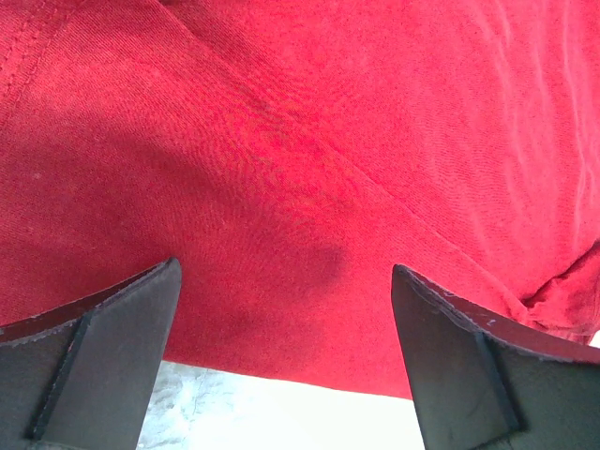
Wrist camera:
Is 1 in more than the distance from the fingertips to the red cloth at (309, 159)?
no

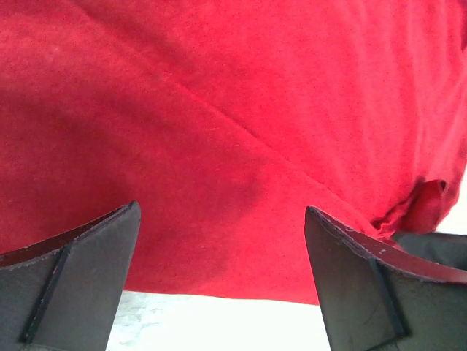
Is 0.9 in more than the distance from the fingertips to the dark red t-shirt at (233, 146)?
no

